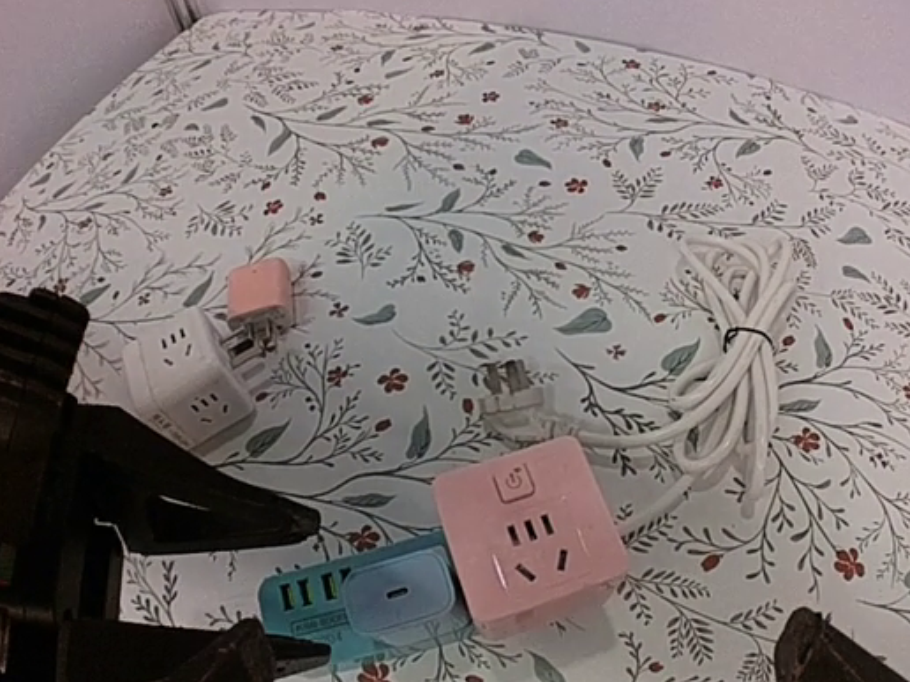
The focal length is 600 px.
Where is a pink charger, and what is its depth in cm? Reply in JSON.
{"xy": [540, 554], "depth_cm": 20.2}
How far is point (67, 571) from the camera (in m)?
0.125
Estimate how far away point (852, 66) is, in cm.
46.7
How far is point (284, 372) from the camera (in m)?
0.355
